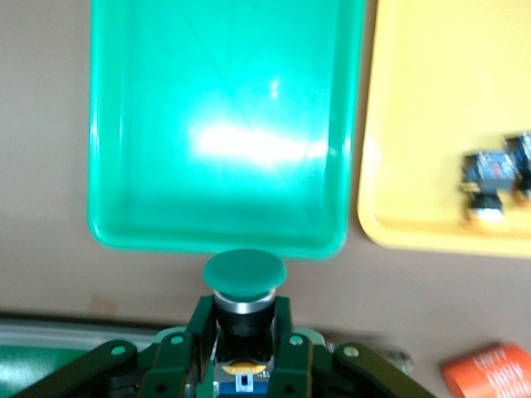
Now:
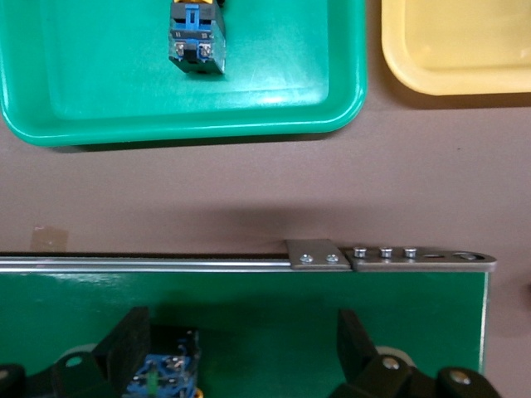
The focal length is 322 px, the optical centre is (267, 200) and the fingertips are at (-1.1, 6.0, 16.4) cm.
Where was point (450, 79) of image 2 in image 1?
[398, 238]
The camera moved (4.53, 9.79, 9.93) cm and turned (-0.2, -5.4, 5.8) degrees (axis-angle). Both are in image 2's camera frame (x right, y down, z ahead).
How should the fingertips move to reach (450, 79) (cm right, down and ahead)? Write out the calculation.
Match in image 1: (398, 238)
Lens distortion: small
Corrected for the turn = (398, 238) rotated by (0.2, 5.4, -5.8) degrees = (438, 223)
Disparity in y = 223 - 79 = 144 px
Pixels from centre = 223 - 200 = 23 px
Depth = (focal length × move down - pixels from centre × move ahead) / disparity = (322 × 9.79 - 23 × 9.93) / 144 = (3152.38 - 228.39) / 144 = 2923.99 / 144 = 20.3 cm
Right of the camera ≈ 11.7 cm
Down from the camera ≈ -7.7 cm
Offset = (right, down, depth) - fingertips = (11.7, -7.7, 20.3) - (-1.1, 6.0, 16.4) = (12.8, -13.7, 3.9) cm
Between the fingers? no
